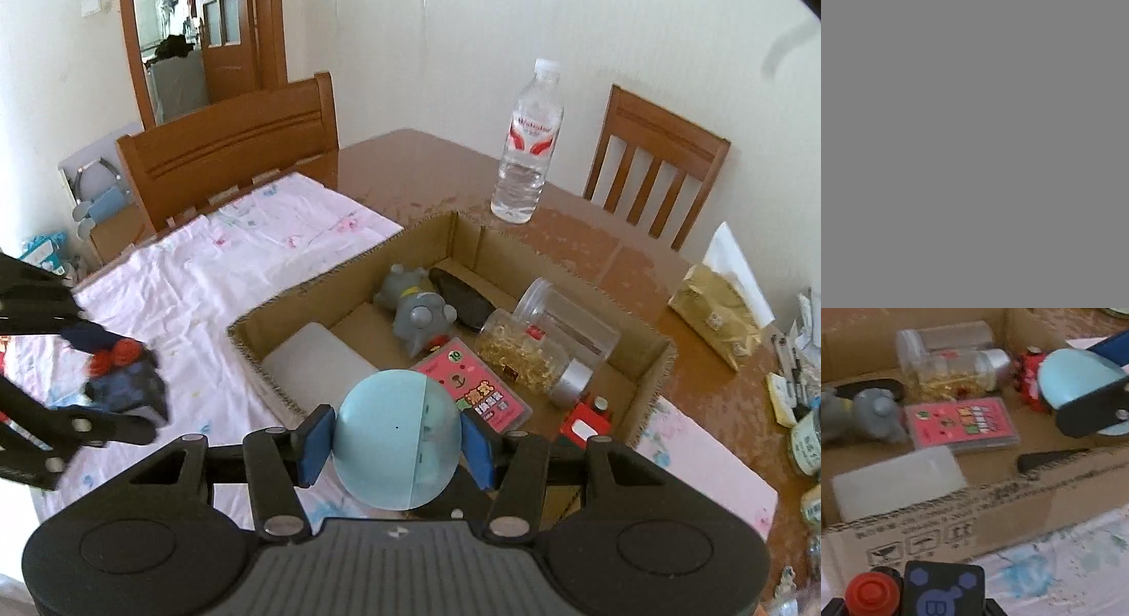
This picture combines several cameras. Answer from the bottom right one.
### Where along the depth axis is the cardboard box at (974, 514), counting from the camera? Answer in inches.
9.5 inches.

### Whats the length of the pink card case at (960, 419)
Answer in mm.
86 millimeters.

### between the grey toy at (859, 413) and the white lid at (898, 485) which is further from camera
The grey toy.

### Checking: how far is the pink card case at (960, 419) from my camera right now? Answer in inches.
13.3 inches.

